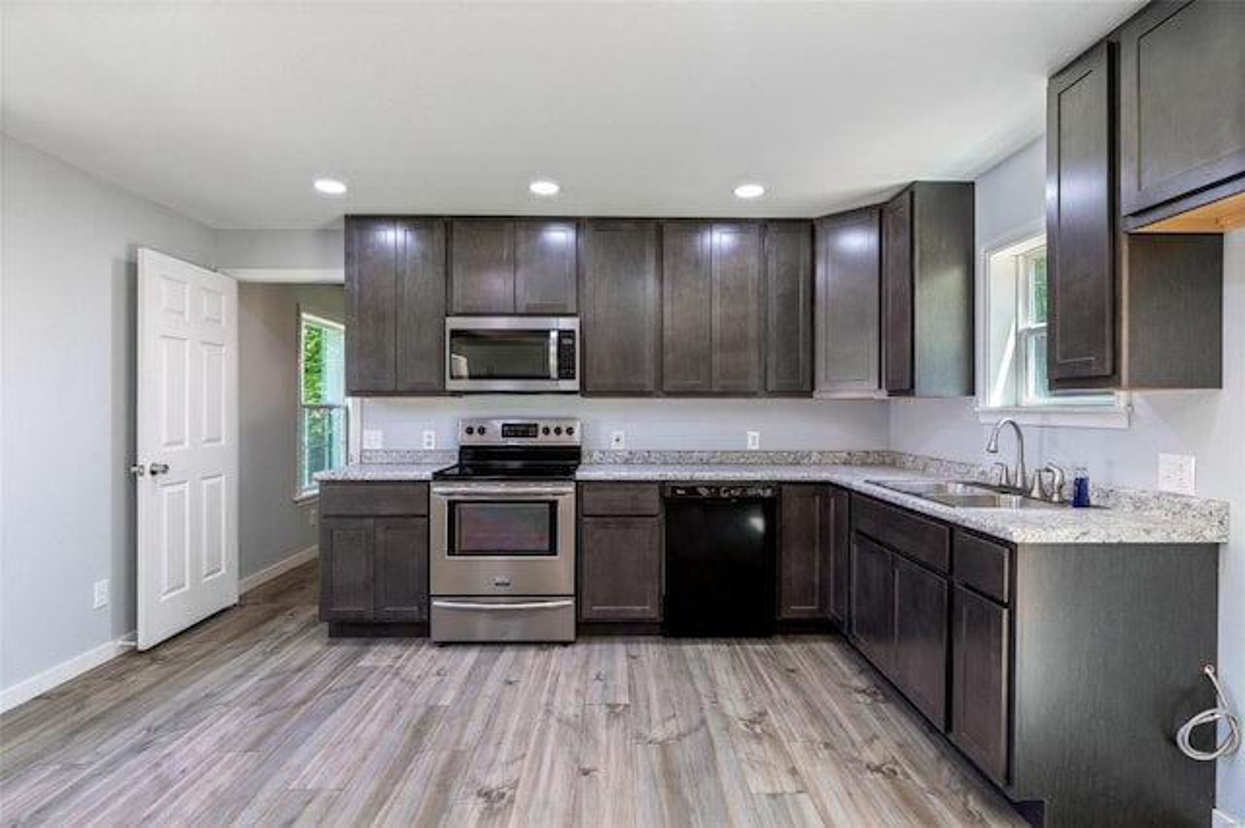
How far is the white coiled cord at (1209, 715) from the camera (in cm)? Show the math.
Endpoints: (1208, 663), (1208, 761)
Actual size ≈ 28.2 cm
Apparent size = 761 - 663 = 98 px
Focal length ≈ 580 px
Distance = focal length · actual size / apparent size = 580 · 28.2 / 98 = 166.9 cm
